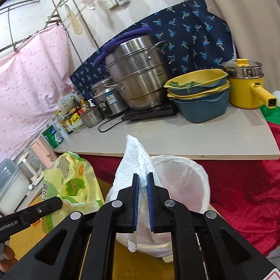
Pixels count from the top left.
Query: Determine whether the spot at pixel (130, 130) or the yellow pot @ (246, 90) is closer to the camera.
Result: The yellow pot @ (246, 90).
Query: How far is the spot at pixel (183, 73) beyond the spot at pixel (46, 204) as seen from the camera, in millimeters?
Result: 636mm.
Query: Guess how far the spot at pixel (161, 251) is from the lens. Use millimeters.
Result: 172mm.
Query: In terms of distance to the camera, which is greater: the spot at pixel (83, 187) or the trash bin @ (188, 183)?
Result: The trash bin @ (188, 183).
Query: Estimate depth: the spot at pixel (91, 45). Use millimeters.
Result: 933mm.
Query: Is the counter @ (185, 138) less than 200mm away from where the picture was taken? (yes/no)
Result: No.
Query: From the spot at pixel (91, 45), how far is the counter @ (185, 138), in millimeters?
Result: 1179mm.
